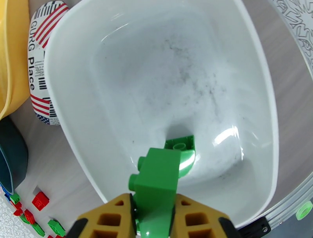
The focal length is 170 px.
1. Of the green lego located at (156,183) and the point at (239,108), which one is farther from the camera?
Probably the point at (239,108).
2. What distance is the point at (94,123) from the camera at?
It's roughly 16 centimeters from the lens.
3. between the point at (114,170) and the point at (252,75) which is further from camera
The farther one is the point at (114,170).
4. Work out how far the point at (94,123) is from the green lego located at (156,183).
Somewhere around 11 centimeters.
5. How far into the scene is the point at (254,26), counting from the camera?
Close to 13 centimeters.
